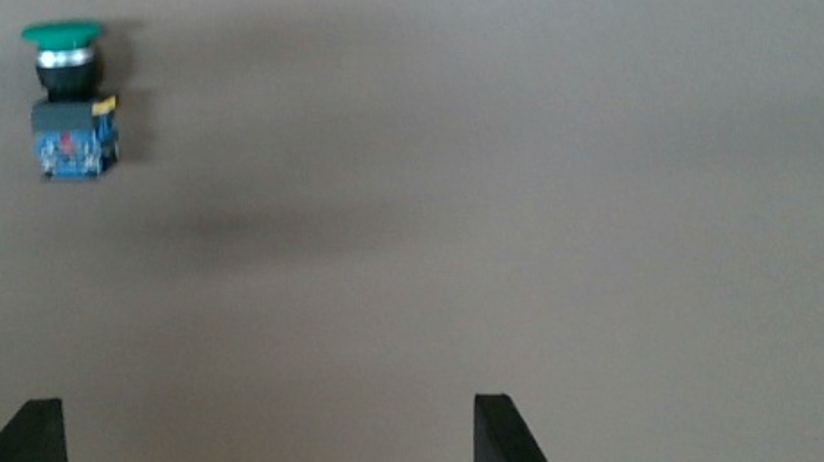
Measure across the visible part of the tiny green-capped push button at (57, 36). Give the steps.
Actual size ~ 3.5 cm
Edge pixels: (26, 39), (99, 33)
Size in the image = sqrt((99 - 26)**2 + (39 - 33)**2) = 73 px
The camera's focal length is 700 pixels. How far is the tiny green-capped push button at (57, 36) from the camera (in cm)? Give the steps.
Distance from the camera = focal length * actual size / size in the image = 700 * 3.5 / 73 = 33.6 cm
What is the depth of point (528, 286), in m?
0.378
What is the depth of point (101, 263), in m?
0.398
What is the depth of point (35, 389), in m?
0.422
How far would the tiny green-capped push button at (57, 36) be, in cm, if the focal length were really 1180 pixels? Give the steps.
Distance from the camera = focal length * actual size / size in the image = 1180 * 3.5 / 73 = 56.6 cm
